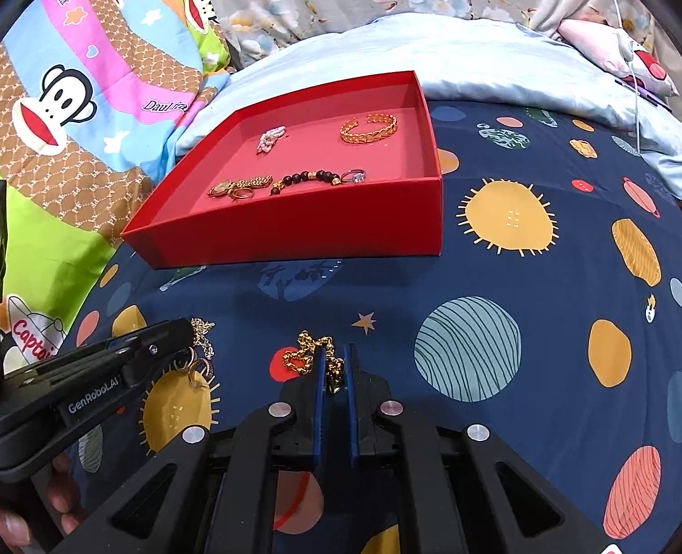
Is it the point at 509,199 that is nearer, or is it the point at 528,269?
the point at 528,269

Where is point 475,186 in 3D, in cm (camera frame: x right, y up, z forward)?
(9.4, 6.4, 17.2)

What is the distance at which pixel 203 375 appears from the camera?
0.14 metres

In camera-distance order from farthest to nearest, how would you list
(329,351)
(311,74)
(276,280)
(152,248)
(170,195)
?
(311,74) > (170,195) > (152,248) > (276,280) > (329,351)

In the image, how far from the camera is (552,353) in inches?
3.84

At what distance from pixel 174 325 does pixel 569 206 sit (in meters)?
0.27

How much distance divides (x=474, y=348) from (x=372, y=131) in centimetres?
23.4

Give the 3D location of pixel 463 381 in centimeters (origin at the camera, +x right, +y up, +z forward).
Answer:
(5.3, -4.4, 10.5)

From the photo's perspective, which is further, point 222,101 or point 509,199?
point 222,101

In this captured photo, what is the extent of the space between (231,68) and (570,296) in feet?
3.50

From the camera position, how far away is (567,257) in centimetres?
12.2

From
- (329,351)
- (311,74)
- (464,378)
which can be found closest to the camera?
(464,378)

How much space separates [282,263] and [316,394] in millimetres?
98

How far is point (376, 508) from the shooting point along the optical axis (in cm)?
8.3

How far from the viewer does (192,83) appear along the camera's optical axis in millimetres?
459

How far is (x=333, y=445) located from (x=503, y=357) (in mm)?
83

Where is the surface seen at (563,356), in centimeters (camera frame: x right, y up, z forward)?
(10.3, -3.6, 9.4)

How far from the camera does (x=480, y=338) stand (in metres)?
0.11

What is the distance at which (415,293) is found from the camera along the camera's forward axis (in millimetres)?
133

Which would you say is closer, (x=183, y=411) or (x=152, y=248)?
(x=183, y=411)

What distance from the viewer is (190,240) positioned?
0.17 meters

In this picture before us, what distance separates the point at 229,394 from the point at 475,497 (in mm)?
124

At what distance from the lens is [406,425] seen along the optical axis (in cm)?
6.8
